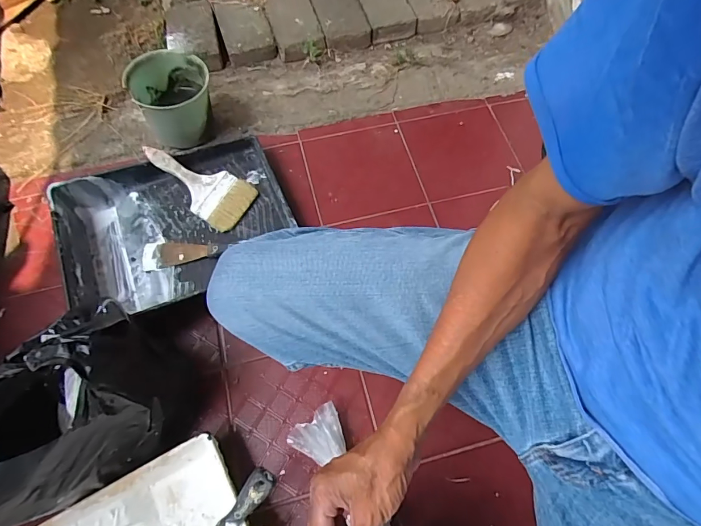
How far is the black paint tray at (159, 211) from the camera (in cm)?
67.6
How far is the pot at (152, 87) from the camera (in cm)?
75.9
